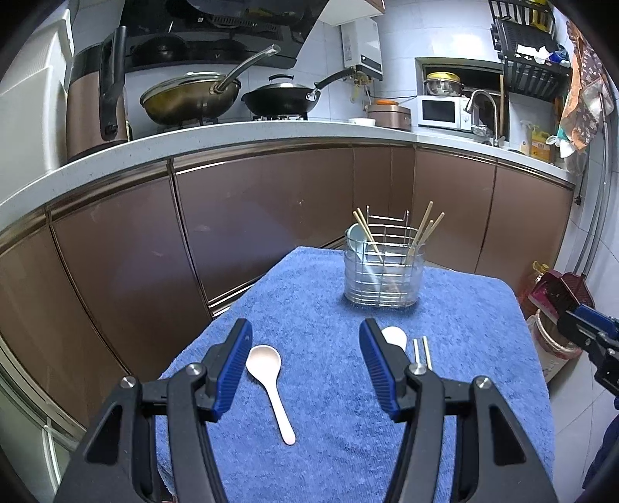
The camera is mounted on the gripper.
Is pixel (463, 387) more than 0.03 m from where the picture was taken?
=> yes
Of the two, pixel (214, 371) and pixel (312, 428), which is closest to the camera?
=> pixel (214, 371)
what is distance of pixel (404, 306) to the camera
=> 0.410 m
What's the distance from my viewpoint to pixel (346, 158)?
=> 0.705 m
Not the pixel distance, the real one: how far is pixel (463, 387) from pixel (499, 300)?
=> 0.502 m
